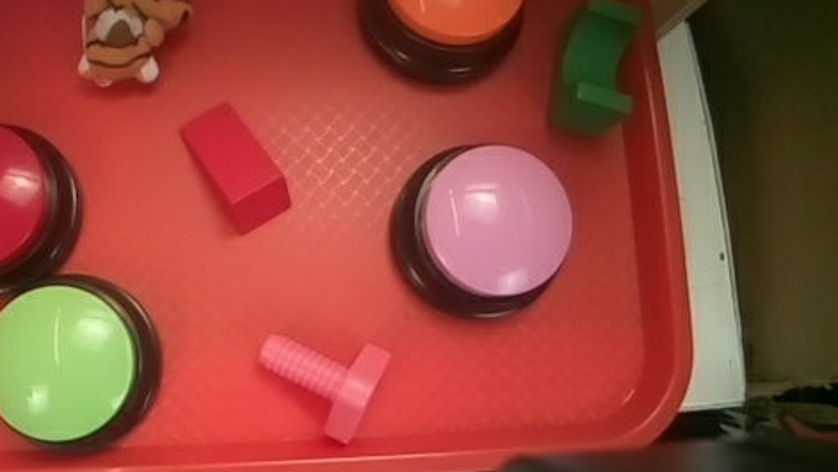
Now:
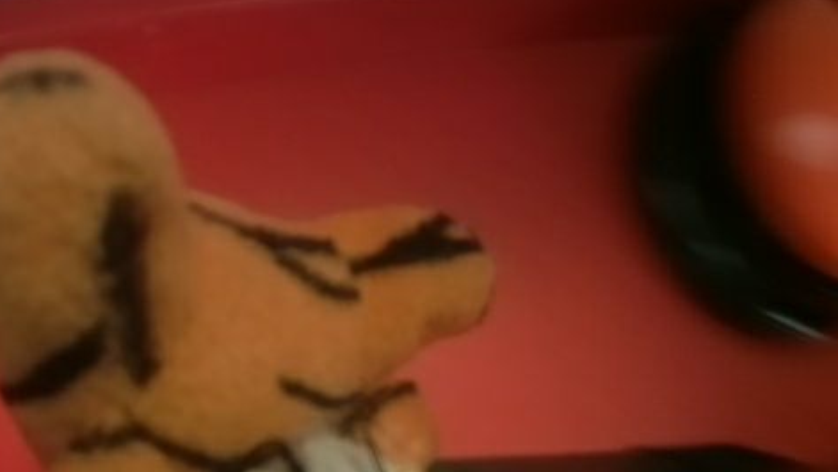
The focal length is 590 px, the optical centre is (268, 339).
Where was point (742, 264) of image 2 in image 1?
[391, 35]
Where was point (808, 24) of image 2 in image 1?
out of view
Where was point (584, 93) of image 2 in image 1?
out of view
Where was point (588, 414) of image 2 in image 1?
[316, 96]
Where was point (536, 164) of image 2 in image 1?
out of view
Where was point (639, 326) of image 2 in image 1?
[351, 66]
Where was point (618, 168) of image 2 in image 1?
out of view
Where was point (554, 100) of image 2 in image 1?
out of view
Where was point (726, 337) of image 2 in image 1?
[396, 77]
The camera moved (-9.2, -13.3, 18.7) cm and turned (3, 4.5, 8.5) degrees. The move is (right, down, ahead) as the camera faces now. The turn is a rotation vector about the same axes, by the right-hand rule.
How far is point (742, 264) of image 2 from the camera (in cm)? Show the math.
Same point in image 1: (391, 35)
Lens distortion: too large to triangulate
Depth by eye ≈ 12.8 cm
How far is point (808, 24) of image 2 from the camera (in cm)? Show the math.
Same point in image 1: out of view, so can't triangulate
Depth by eye ≈ 11.6 cm
